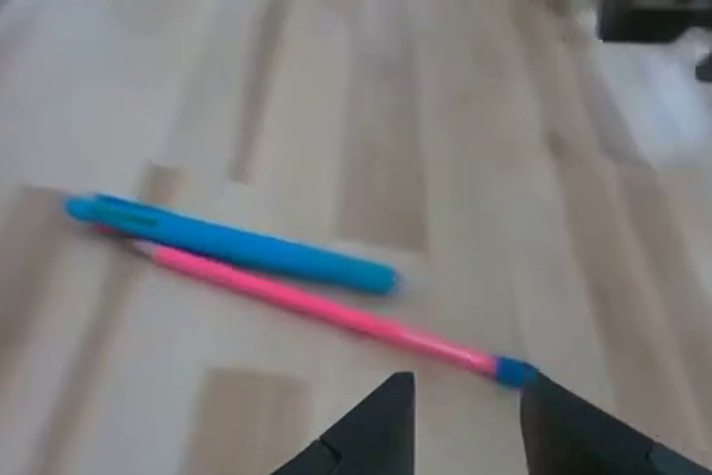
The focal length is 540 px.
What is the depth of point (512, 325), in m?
0.254
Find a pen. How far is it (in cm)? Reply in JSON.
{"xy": [239, 247], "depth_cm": 22.1}
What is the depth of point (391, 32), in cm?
38.3
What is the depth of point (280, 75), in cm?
31.4
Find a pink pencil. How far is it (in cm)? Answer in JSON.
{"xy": [510, 371], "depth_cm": 22.9}
